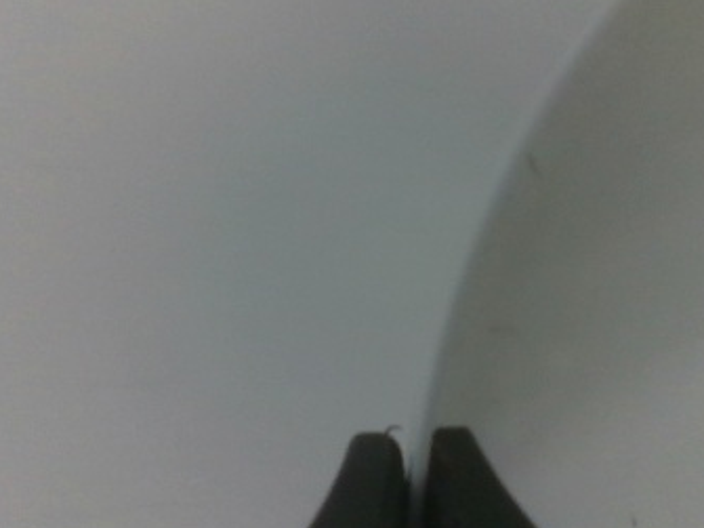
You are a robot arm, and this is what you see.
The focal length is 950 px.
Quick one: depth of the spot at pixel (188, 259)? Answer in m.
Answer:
Looks like 0.30 metres.
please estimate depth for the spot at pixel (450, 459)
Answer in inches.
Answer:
It's 4 inches away.
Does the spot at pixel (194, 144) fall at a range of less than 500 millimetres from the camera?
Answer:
Yes.
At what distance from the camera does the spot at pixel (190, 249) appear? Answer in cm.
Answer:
Approximately 30 centimetres.
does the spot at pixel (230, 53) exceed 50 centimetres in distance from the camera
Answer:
No.
